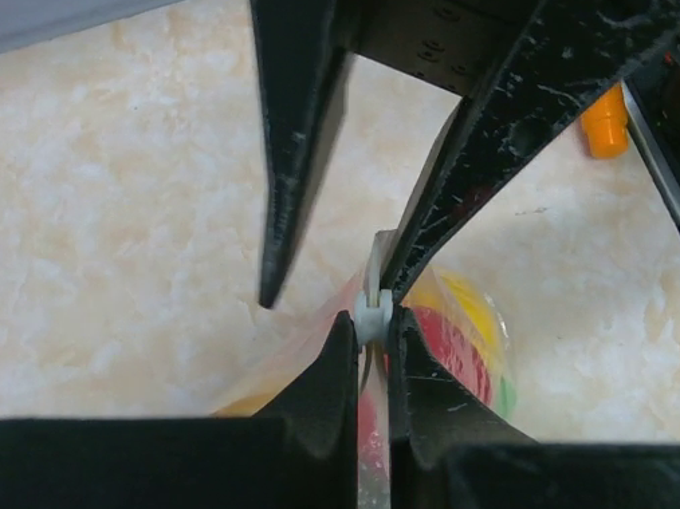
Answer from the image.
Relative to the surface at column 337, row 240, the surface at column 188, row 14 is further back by 9.1 cm.
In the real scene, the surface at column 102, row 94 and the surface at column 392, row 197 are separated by 26.5 cm, point to point.
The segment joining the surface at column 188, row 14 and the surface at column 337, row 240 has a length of 25.7 cm.
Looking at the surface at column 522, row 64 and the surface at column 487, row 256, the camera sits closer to the surface at column 522, row 64.
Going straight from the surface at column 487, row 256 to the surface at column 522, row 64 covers 31.5 cm.
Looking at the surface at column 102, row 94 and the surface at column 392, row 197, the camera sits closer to the surface at column 392, row 197.
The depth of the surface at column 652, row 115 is 40.9 cm.
